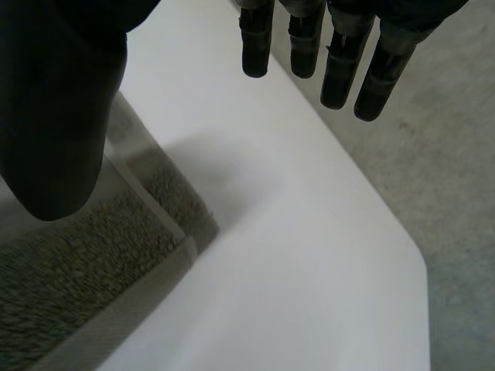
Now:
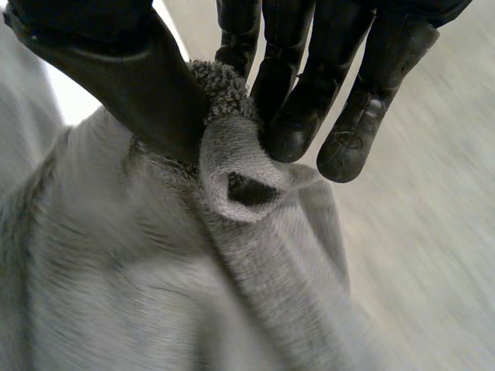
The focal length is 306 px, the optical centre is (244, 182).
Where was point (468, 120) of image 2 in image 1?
out of view
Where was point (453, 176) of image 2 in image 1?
out of view
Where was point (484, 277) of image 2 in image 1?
out of view
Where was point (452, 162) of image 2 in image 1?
out of view
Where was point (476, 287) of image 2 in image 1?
out of view
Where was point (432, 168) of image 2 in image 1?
out of view
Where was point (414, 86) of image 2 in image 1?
out of view
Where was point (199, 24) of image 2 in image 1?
out of view
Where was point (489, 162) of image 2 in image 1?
out of view
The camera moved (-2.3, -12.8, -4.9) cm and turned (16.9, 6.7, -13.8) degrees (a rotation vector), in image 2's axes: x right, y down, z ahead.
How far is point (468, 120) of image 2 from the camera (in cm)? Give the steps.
Same point in image 1: out of view, so can't triangulate
Estimated depth ≈ 52.7 cm
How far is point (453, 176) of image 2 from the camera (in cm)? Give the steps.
Same point in image 1: out of view, so can't triangulate
Estimated depth ≈ 53.6 cm
